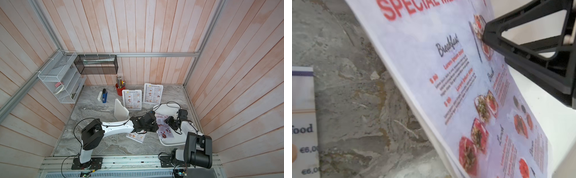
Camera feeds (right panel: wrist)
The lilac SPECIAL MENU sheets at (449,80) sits 106 mm from the camera.
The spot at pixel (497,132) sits 129 mm from the camera.
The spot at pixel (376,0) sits 85 mm from the camera.
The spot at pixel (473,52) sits 136 mm from the camera.
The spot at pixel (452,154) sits 90 mm from the camera.
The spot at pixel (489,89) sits 141 mm from the camera.
